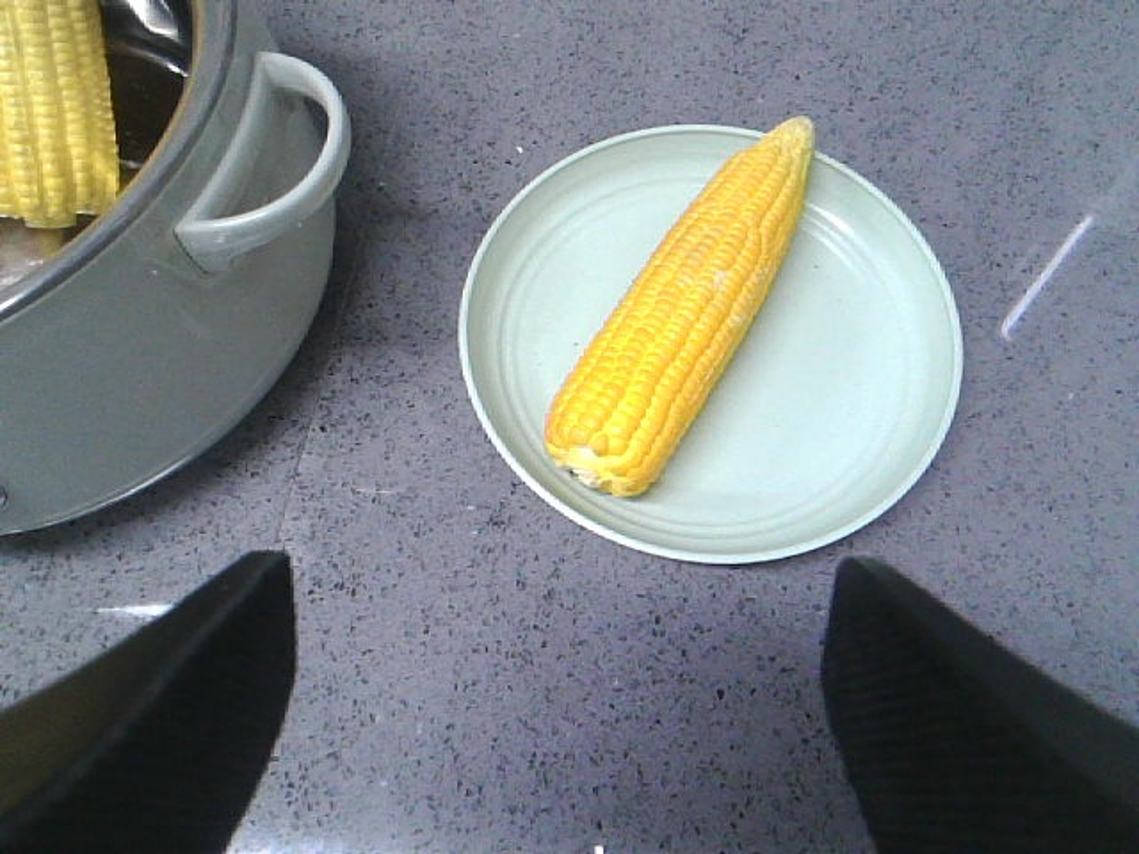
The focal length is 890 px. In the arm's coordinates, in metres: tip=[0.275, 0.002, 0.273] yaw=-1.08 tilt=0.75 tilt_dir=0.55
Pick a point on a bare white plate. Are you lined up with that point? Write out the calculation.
Bare white plate: pixel (828, 413)
Spot straight below the gripper: (583, 704)
Offset right in the image ≈ 0.096 m
Offset up in the image ≈ 0.110 m
Image right, in the arm's axes = (cos(yaw), sin(yaw)) = (cos(-1.08), sin(-1.08)) = (0.471, -0.882)
Image up, in the arm's axes = (-sin(yaw), cos(yaw)) = (0.882, 0.471)
Move = offset right · image right + offset up · image up = 0.096 · (0.471, -0.882) + 0.110 · (0.882, 0.471) = (0.142, -0.033) m
Goal = tip + move = (0.275, 0.002) + (0.142, -0.033) = (0.417, -0.031) m
Distance to move = √(0.142² + (-0.033)²) = 0.146 m
Lined up (within 0.02 m)? 0.146 ≥ 0.02, so no
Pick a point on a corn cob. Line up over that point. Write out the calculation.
Corn cob: pixel (630, 399)
Spot straight below the gripper: (583, 704)
Offset right in the image ≈ 0.016 m
Offset up in the image ≈ 0.098 m
Image right, in the arm's axes = (cos(yaw), sin(yaw)) = (cos(-1.08), sin(-1.08)) = (0.471, -0.882)
Image up, in the arm's axes = (-sin(yaw), cos(yaw)) = (0.882, 0.471)
Move = offset right · image right + offset up · image up = 0.016 · (0.471, -0.882) + 0.098 · (0.882, 0.471) = (0.094, 0.032) m
Goal = tip + move = (0.275, 0.002) + (0.094, 0.032) = (0.369, 0.034) m
Distance to move = √(0.094² + 0.032²) = 0.099 m
Lined up already (within 0.02 m)? 0.099 ≥ 0.02, so no
